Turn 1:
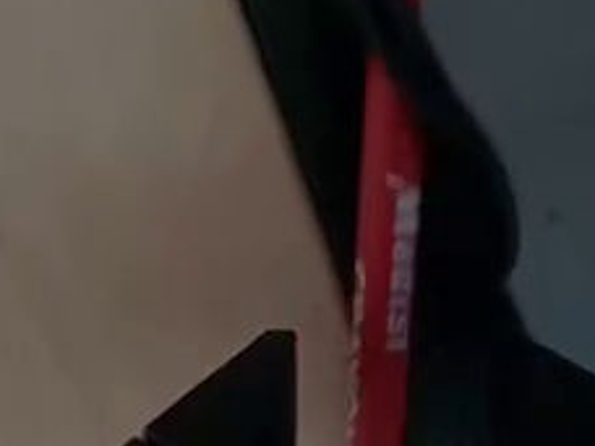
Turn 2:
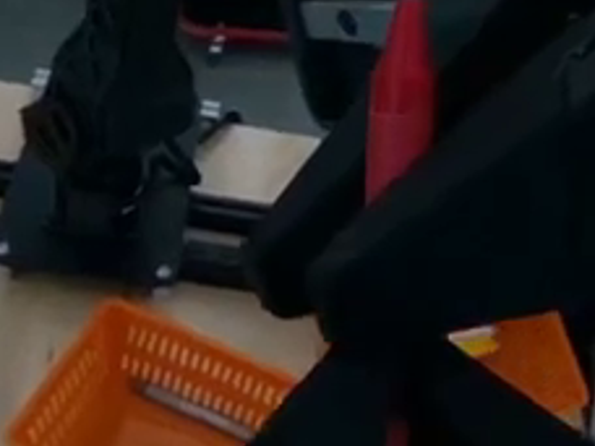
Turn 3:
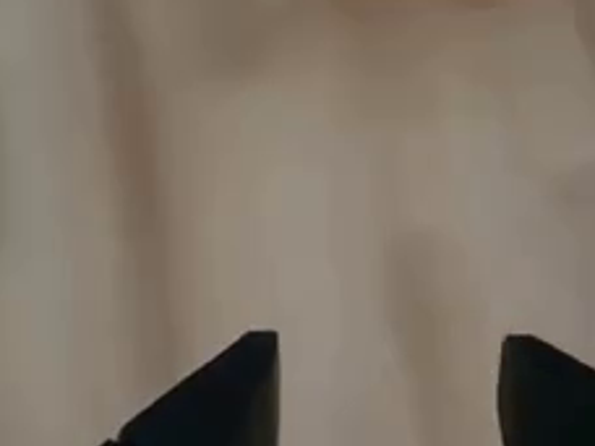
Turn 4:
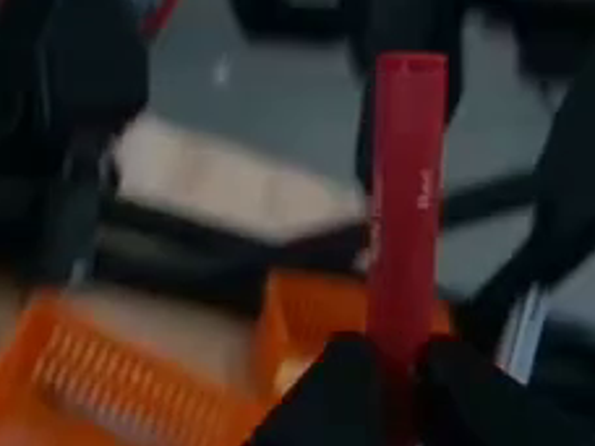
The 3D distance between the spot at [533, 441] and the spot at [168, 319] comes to 0.515 m.
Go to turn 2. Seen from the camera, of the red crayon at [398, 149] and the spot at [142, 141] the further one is the spot at [142, 141].
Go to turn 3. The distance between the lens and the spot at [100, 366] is 0.434 m.
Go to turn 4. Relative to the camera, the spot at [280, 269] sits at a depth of 0.578 m.
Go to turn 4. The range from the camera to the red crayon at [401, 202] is 0.104 m.
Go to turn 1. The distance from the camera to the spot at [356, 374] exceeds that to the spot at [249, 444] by 0.046 m.
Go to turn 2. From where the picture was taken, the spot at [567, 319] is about 0.613 m away.
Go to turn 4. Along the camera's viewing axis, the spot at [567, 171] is 0.150 m out.
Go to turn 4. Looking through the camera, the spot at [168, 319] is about 0.575 m away.
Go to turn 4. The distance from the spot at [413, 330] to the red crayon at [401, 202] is 0.016 m.
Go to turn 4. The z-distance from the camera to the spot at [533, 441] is 0.073 m.
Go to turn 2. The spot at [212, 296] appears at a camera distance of 0.604 m.
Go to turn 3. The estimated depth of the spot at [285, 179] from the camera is 0.460 m.
